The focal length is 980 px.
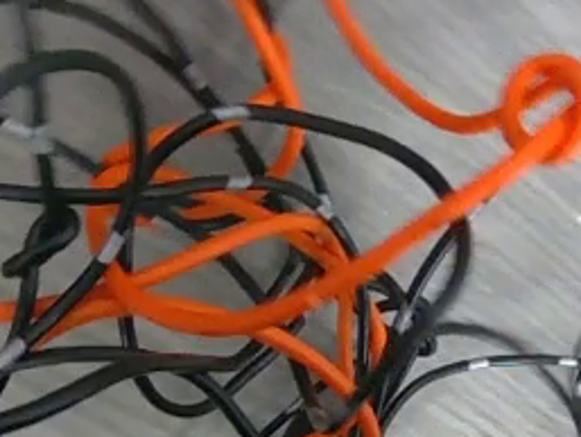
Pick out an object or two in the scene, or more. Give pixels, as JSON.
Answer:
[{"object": "orange knot", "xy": [545, 100]}]

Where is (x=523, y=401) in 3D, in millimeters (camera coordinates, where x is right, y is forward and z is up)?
(39, 157, -30)

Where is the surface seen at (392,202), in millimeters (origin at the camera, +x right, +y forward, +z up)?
(14, 134, 2)

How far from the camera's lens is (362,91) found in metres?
0.126

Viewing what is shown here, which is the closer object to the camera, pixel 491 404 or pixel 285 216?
pixel 285 216

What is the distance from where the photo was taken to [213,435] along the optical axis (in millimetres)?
146

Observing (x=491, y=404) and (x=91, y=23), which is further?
(x=491, y=404)

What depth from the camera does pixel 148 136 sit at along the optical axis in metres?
0.118

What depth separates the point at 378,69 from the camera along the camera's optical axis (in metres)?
0.123

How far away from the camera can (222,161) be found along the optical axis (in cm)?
12.6

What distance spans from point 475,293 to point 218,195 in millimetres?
45

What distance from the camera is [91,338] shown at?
0.436 feet

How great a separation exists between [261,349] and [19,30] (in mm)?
53

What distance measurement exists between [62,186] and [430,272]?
0.050 meters

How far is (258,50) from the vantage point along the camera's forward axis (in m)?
0.118

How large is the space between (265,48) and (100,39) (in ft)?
0.061

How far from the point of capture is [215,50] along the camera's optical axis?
120 millimetres
